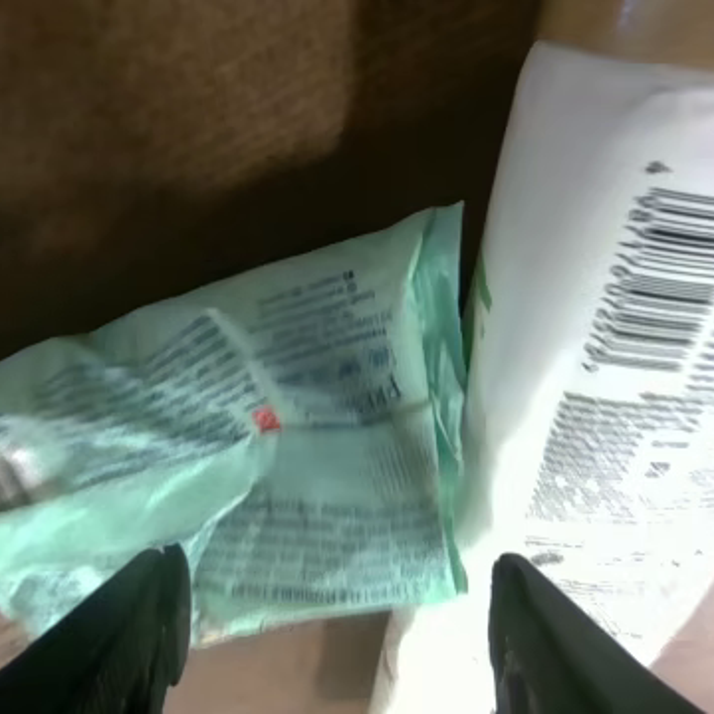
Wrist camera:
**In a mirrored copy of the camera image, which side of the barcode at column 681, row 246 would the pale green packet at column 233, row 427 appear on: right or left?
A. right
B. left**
A. right

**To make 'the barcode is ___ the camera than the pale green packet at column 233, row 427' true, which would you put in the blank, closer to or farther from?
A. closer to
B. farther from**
A. closer to

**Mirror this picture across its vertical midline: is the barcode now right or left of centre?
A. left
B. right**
A. left

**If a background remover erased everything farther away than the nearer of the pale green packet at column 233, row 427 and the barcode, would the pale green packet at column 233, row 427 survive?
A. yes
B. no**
B. no

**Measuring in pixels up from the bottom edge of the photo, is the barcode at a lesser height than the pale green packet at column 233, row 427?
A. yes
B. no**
B. no

